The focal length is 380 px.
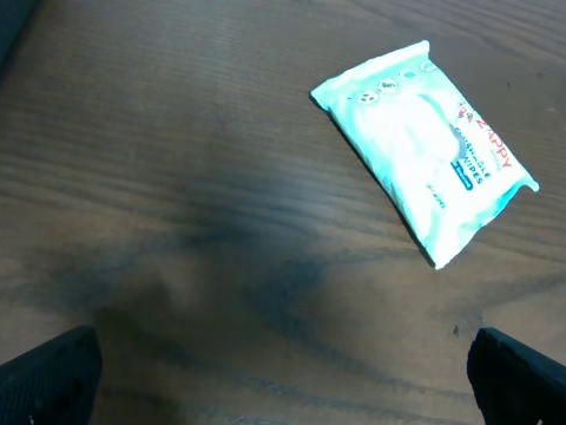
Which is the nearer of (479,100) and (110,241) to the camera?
(110,241)

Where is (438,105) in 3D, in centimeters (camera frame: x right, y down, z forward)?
(8.7, -6.0, 21.6)

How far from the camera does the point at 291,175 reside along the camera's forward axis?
0.219 m

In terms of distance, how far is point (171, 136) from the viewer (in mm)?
211

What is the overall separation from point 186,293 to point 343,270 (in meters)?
0.082

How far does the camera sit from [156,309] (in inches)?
6.92

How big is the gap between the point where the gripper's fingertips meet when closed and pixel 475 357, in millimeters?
48

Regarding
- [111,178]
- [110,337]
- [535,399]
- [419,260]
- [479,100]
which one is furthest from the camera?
[479,100]

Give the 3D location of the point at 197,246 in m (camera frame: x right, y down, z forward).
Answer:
(-0.043, 0.017, 0.191)

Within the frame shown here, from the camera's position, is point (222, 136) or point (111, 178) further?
point (222, 136)

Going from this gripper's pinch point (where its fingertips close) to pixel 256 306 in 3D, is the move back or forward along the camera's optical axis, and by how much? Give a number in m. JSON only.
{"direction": "forward", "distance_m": 0.092}

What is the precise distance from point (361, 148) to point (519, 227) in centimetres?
11.8

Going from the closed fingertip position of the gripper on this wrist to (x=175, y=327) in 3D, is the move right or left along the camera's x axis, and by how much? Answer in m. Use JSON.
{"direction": "left", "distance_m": 0.048}

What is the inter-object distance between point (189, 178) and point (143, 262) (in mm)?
50

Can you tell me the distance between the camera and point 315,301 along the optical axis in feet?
0.638

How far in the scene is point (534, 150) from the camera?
0.899 feet

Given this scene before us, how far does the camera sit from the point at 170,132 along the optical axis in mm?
212

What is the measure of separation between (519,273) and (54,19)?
1.035ft

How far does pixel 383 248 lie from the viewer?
21.5 centimetres

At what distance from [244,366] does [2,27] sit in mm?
212

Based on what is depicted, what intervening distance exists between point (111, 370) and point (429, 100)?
211 mm

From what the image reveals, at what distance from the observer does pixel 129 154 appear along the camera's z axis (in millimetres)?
202

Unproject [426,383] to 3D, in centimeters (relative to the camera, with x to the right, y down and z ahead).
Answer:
(7.2, 8.6, 19.1)

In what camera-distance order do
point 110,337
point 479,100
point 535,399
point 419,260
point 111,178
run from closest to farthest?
point 535,399 → point 110,337 → point 111,178 → point 419,260 → point 479,100

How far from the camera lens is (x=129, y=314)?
6.78 inches

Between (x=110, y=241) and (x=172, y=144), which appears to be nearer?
(x=110, y=241)

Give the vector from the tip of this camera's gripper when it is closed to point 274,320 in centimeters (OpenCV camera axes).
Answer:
(-0.3, 1.8, 9.1)
